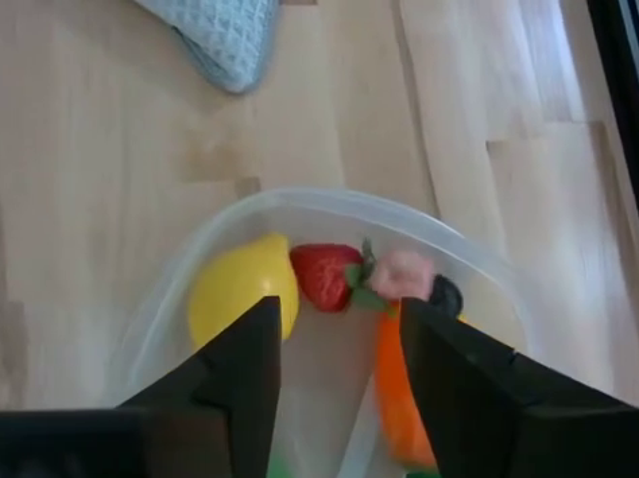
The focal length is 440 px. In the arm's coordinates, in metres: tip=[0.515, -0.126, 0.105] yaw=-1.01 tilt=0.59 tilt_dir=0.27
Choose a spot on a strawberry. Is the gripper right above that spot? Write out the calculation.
Strawberry: pixel (324, 274)
Spot straight below the gripper: (290, 324)
Gap right in the picture ≈ 0.010 m
Gap up in the picture ≈ 0.021 m
Picture right, in the arm's axes = (cos(yaw), sin(yaw)) = (cos(-1.01), sin(-1.01)) = (0.532, -0.847)
Picture up, in the arm's axes = (-sin(yaw), cos(yaw)) = (0.847, 0.532)
Move = gap right × picture right + gap up × picture up = 0.010 × (0.532, -0.847) + 0.021 × (0.847, 0.532) = (0.023, 0.003) m
Goal = tip + move = (0.515, -0.126) + (0.023, 0.003) = (0.538, -0.123) m
Distance to move = √(0.023² + 0.003²) = 0.023 m
Lined up (within 0.02 m)? 0.023 ≥ 0.02, so no
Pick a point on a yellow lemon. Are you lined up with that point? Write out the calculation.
Yellow lemon: pixel (235, 291)
Spot straight below the gripper: (290, 324)
Gap right in the picture ≈ -0.027 m
Gap up in the picture ≈ 0.011 m
Picture right, in the arm's axes = (cos(yaw), sin(yaw)) = (cos(-1.01), sin(-1.01)) = (0.532, -0.847)
Picture up, in the arm's axes = (-sin(yaw), cos(yaw)) = (0.847, 0.532)
Move = gap right × picture right + gap up × picture up = -0.027 × (0.532, -0.847) + 0.011 × (0.847, 0.532) = (-0.005, 0.029) m
Goal = tip + move = (0.515, -0.126) + (-0.005, 0.029) = (0.510, -0.097) m
Distance to move = √((-0.005)² + 0.029²) = 0.029 m
Lined up (within 0.02 m)? 0.029 ≥ 0.02, so no
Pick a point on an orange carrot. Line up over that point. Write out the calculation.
Orange carrot: pixel (394, 391)
Spot straight below the gripper: (290, 324)
Gap right in the picture ≈ 0.040 m
Gap up in the picture ≈ -0.027 m
Picture right, in the arm's axes = (cos(yaw), sin(yaw)) = (cos(-1.01), sin(-1.01)) = (0.532, -0.847)
Picture up, in the arm's axes = (-sin(yaw), cos(yaw)) = (0.847, 0.532)
Move = gap right × picture right + gap up × picture up = 0.040 × (0.532, -0.847) + (-0.027) × (0.847, 0.532) = (-0.002, -0.048) m
Goal = tip + move = (0.515, -0.126) + (-0.002, -0.048) = (0.513, -0.174) m
Distance to move = √((-0.002)² + (-0.048)²) = 0.048 m
Lined up already (within 0.02 m)? 0.048 ≥ 0.02, so no
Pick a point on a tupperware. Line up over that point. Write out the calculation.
Tupperware: pixel (285, 199)
Spot straight below the gripper: (290, 324)
Gap right in the picture ≈ -0.005 m
Gap up in the picture ≈ 0.060 m
Picture right, in the arm's axes = (cos(yaw), sin(yaw)) = (cos(-1.01), sin(-1.01)) = (0.532, -0.847)
Picture up, in the arm's axes = (-sin(yaw), cos(yaw)) = (0.847, 0.532)
Move = gap right × picture right + gap up × picture up = -0.005 × (0.532, -0.847) + 0.060 × (0.847, 0.532) = (0.048, 0.036) m
Goal = tip + move = (0.515, -0.126) + (0.048, 0.036) = (0.563, -0.090) m
Distance to move = √(0.048² + 0.036²) = 0.060 m
Lined up already (within 0.02 m)? 0.060 ≥ 0.02, so no
